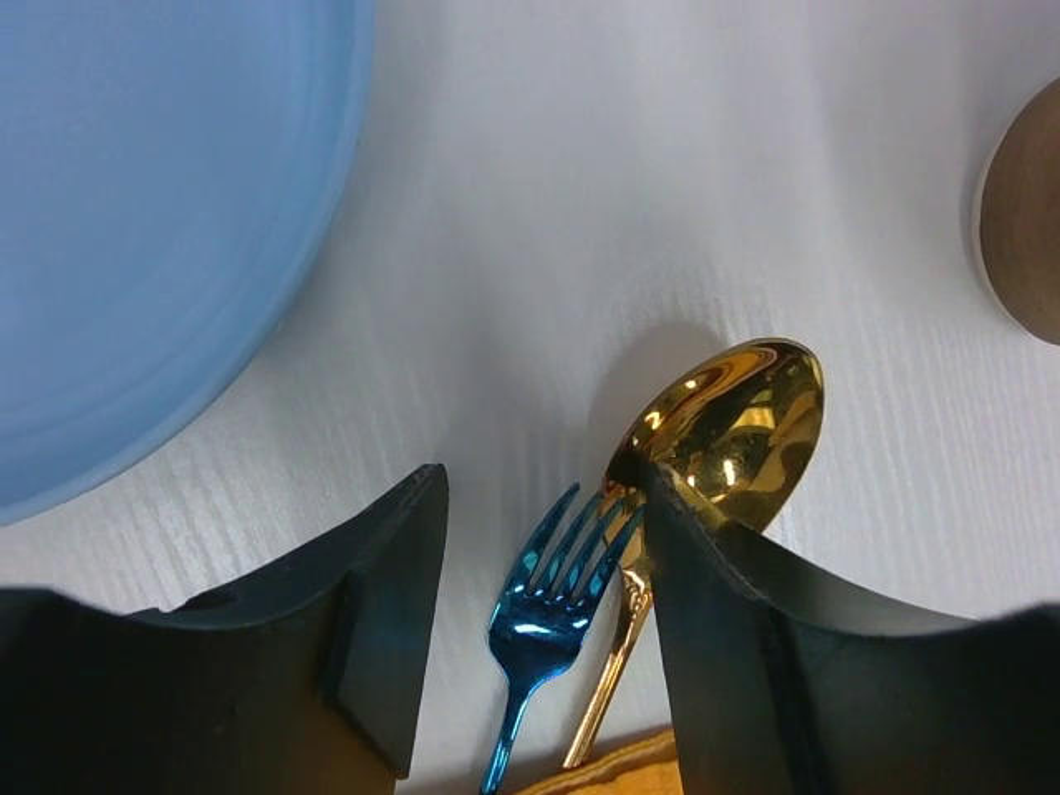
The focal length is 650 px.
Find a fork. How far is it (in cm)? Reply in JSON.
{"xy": [542, 613], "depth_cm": 15.0}
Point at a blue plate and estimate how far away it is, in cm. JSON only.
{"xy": [178, 136], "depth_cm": 12.8}
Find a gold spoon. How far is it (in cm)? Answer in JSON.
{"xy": [734, 429], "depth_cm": 13.3}
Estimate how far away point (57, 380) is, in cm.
13.1
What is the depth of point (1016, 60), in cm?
14.8
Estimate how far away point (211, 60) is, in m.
0.126
